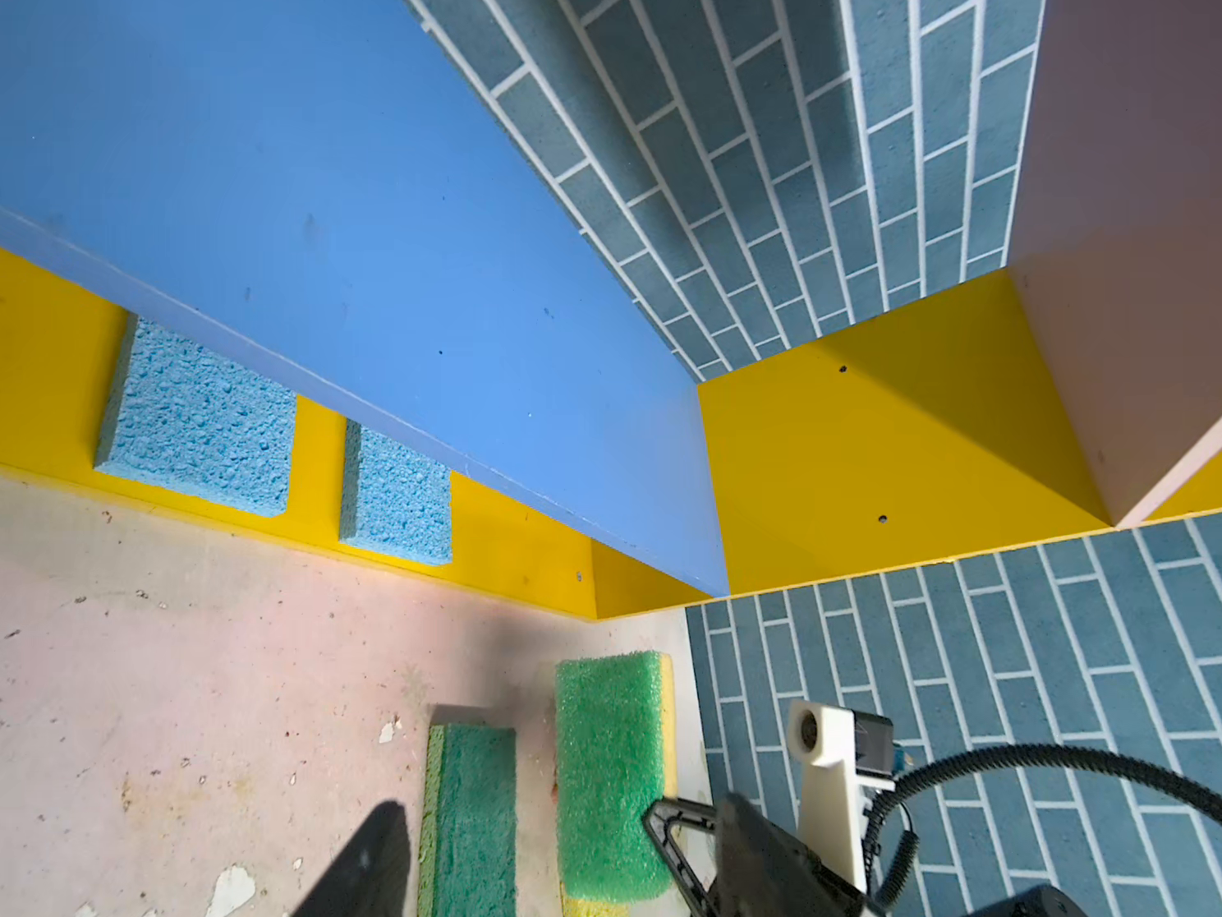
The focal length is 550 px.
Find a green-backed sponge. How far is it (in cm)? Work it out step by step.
Pixel: (613, 693)
Edge pixels: (558, 778), (675, 776)
Span in pixels = √((675 - 558)² + (778 - 776)²) = 117 px
True span ≈ 7.2 cm
Distance = focal length · true span / span in pixels = 550 · 7.2 / 117 = 33.8 cm
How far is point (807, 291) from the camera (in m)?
0.676
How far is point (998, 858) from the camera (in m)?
0.607
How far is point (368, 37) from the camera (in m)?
0.228
